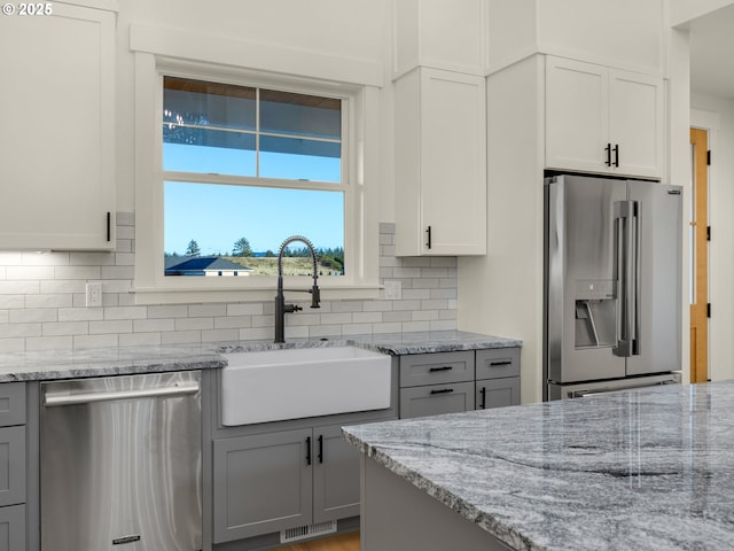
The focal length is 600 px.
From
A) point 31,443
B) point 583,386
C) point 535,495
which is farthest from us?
point 583,386

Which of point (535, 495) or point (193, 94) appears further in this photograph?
point (193, 94)

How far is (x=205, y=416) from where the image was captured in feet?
8.61

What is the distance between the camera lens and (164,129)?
328cm

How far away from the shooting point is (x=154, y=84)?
3.15 meters

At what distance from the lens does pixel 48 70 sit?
2.61m

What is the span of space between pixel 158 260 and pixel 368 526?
218cm

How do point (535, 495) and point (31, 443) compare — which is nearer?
point (535, 495)

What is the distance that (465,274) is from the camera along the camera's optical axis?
12.7 ft

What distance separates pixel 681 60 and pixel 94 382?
144 inches

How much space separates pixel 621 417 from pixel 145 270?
241 centimetres

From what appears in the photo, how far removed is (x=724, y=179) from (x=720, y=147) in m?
0.27

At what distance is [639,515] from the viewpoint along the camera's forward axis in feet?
3.01

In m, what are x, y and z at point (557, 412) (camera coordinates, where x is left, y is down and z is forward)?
(-0.52, 0.37, 1.63)

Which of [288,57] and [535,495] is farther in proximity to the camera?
[288,57]

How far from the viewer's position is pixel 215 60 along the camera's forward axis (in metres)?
3.25

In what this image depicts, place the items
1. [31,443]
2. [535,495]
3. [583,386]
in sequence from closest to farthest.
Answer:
[535,495] < [31,443] < [583,386]

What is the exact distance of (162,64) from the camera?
3.22 metres

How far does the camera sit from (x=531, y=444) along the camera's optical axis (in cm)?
131

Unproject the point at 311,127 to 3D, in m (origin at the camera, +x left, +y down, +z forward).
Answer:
(0.34, -0.90, 3.66)

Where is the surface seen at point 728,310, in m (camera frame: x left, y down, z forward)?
(-3.08, 0.30, 5.08)

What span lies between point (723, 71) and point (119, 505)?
477 centimetres

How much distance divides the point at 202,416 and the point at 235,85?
190 centimetres
